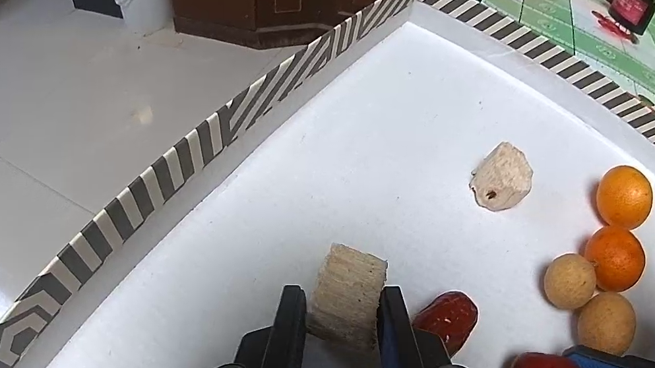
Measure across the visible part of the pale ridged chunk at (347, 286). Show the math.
Physical size ~ 3.0 cm
Edges: (337, 345), (354, 248)
Apparent size = sqrt((354 - 337)**2 + (345 - 248)**2) = 98 px
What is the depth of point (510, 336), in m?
0.142
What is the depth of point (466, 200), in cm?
17.7
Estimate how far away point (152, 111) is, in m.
1.263
